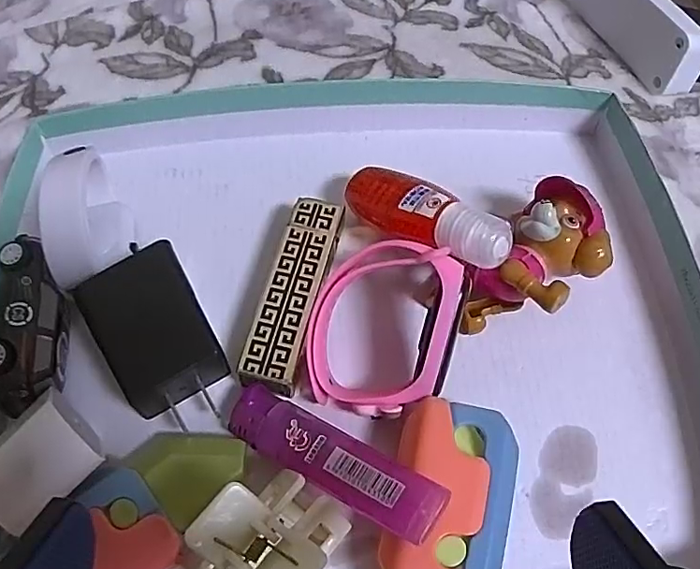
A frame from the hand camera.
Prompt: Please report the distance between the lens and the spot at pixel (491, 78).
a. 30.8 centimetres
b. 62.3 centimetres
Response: a

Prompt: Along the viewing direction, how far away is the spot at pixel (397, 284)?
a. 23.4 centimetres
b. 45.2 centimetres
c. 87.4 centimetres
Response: a

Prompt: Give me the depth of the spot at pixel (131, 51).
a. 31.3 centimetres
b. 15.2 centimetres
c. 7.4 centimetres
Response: a

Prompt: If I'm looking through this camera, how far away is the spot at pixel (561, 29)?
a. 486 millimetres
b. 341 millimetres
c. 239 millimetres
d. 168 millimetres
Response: b

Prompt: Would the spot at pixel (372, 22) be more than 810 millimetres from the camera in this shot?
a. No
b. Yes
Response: a

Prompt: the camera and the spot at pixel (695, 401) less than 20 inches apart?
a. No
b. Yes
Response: b

